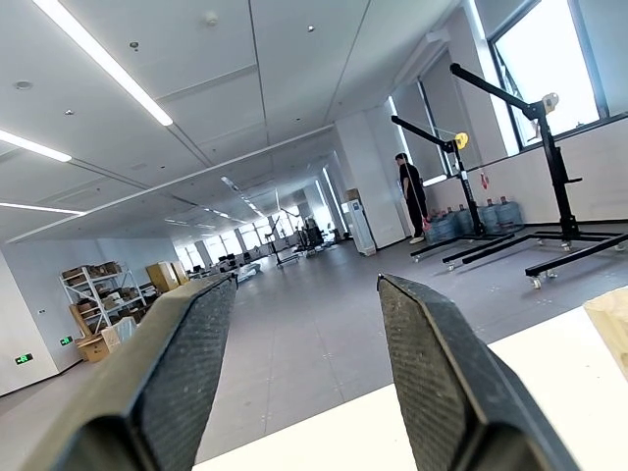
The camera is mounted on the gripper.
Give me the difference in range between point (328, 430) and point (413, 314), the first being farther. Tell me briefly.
Something like 36.7 centimetres.
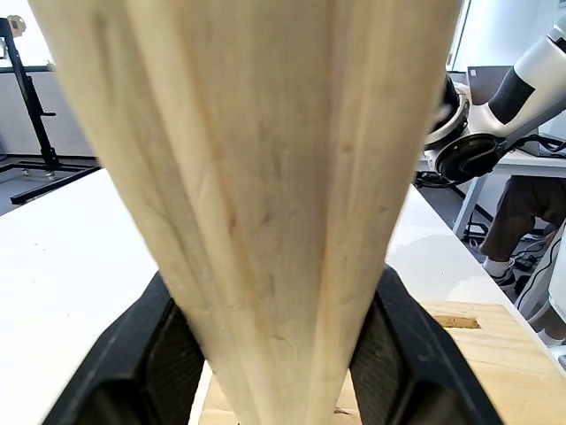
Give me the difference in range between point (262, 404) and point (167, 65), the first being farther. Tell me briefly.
Something like 4.5 centimetres.
